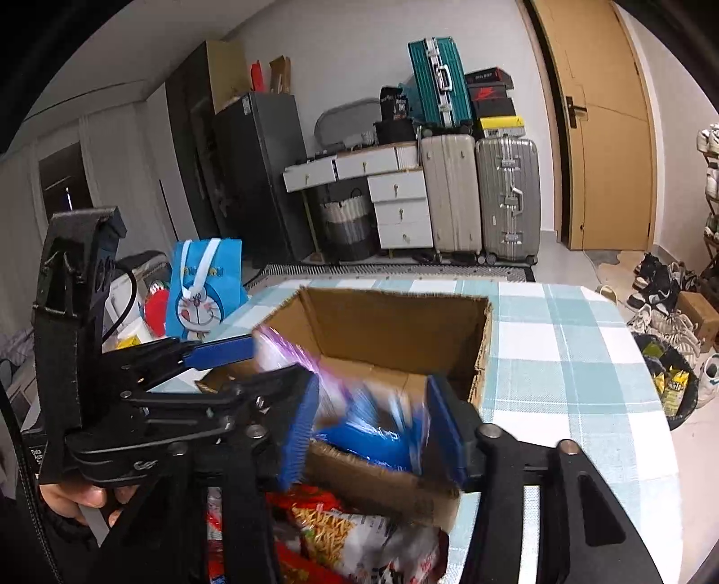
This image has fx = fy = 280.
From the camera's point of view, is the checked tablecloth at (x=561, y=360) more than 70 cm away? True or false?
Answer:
False
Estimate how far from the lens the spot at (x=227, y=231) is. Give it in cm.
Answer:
265.7 cm or so.
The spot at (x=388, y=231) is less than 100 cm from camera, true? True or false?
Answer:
False
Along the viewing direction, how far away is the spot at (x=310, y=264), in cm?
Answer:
That's 236.3 cm.
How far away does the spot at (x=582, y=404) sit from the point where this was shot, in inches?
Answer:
Looks like 8.7 in.
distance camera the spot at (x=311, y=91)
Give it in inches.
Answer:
Around 79.5 in.
